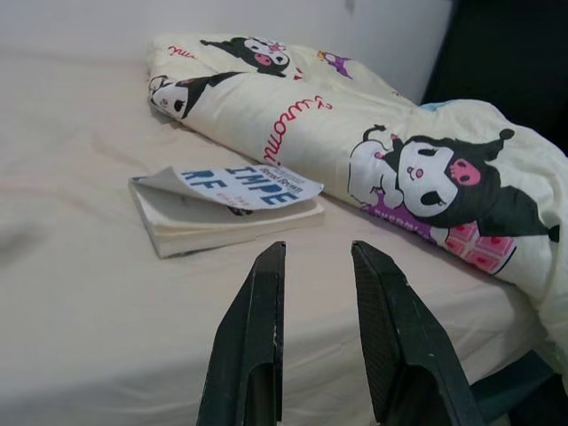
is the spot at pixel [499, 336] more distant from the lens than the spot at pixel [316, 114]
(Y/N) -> N
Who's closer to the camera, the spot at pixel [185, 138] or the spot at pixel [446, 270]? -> The spot at pixel [446, 270]
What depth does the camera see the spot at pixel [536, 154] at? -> 17.8 inches
